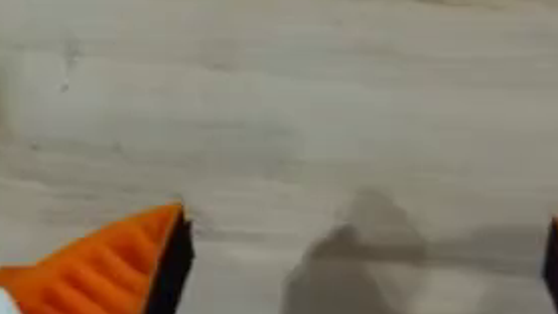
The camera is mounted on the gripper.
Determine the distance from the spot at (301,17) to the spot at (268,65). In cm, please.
From the spot at (301,17) to the spot at (268,65) it is 3.2 cm.
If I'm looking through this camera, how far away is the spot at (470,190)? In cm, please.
The image puts the spot at (470,190) at a depth of 37.1 cm.
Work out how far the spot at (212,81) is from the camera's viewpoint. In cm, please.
The distance from the camera to the spot at (212,81) comes out to 40.2 cm.
